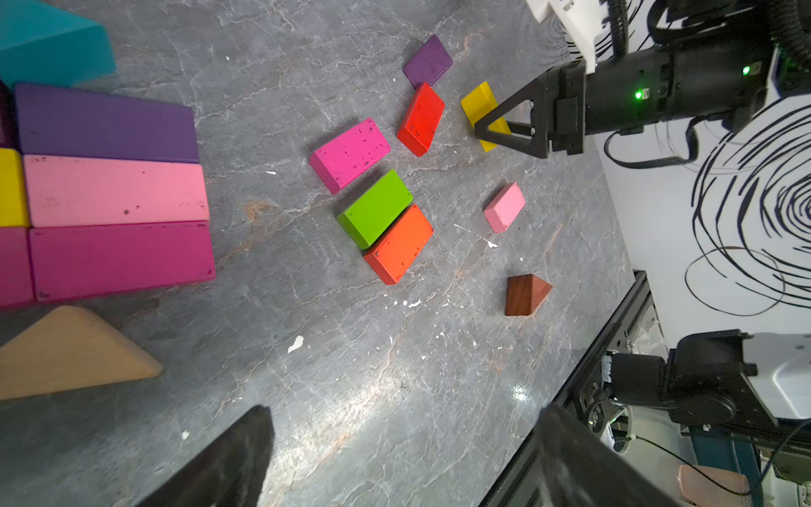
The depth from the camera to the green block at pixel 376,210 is 0.21 meters.
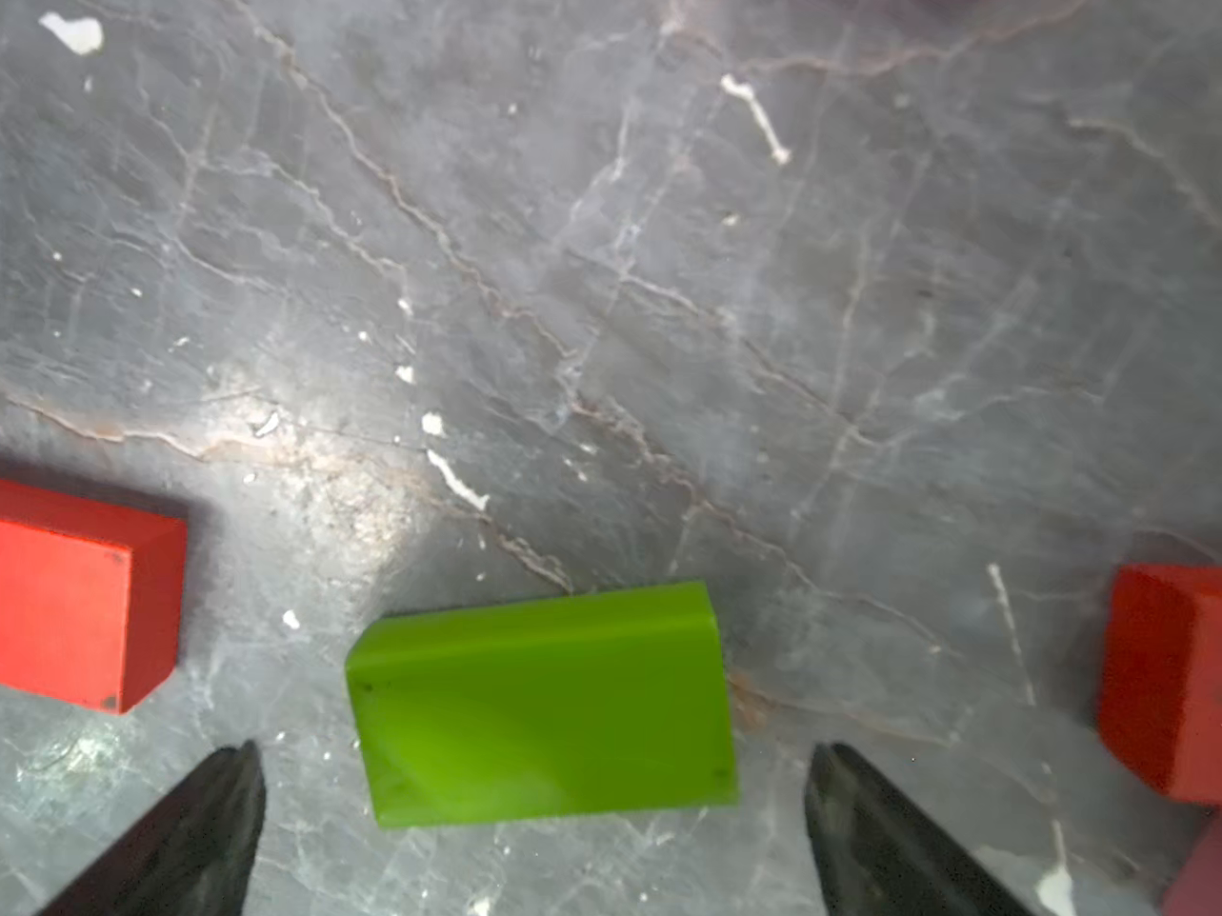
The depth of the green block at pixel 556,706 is 0.10 meters.
